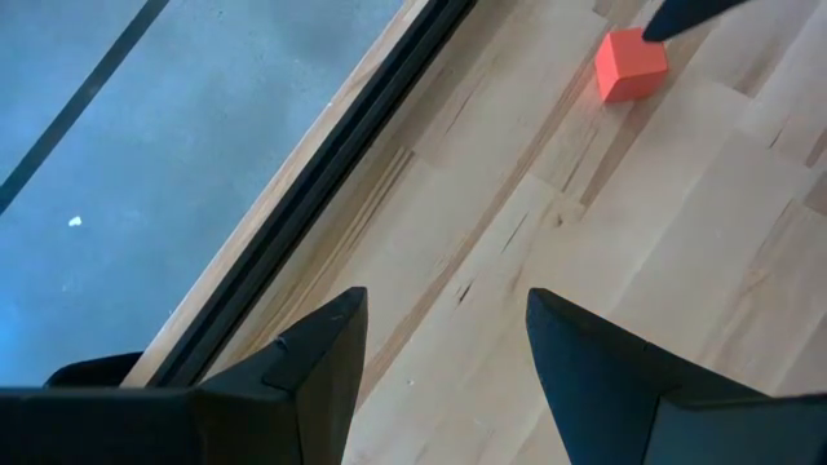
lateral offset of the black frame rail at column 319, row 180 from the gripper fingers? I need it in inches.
Left: 2.9 in.
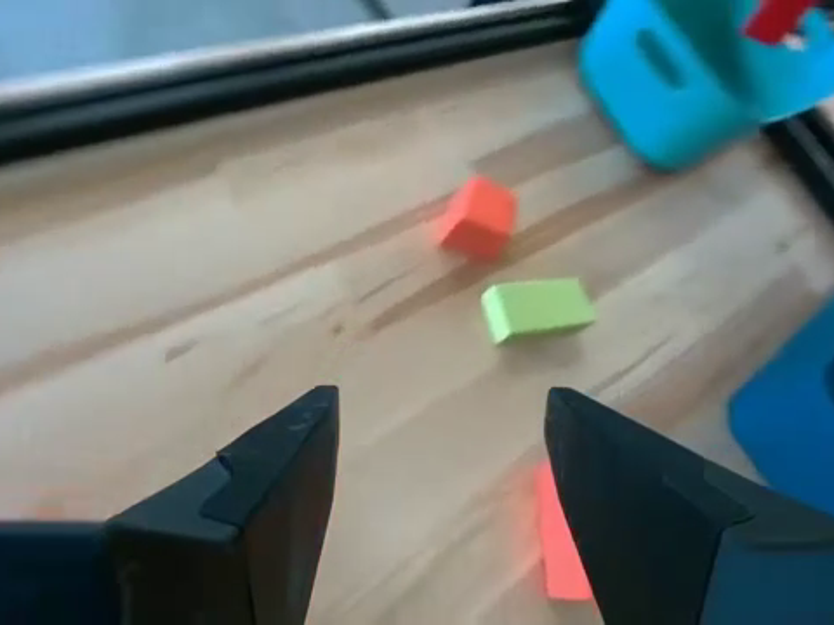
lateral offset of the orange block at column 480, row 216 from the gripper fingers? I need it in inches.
Right: 1.2 in.
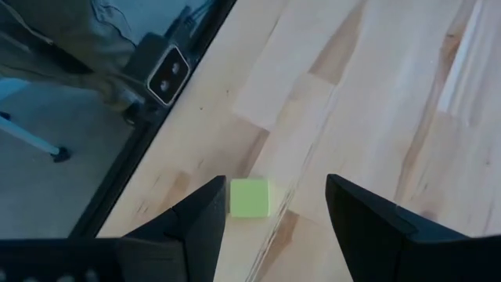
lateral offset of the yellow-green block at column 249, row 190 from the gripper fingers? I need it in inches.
Left: 0.6 in.
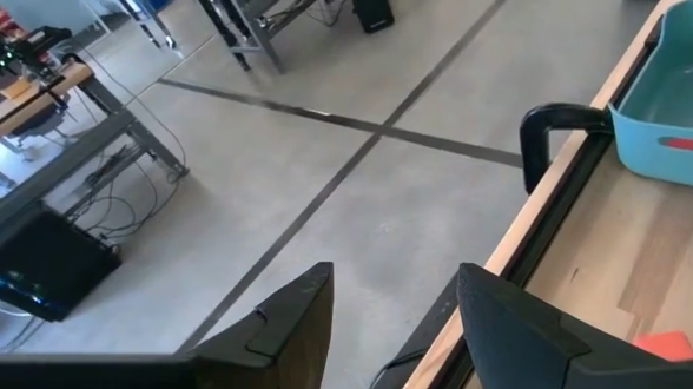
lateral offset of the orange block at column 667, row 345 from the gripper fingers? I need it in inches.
Right: 7.6 in.
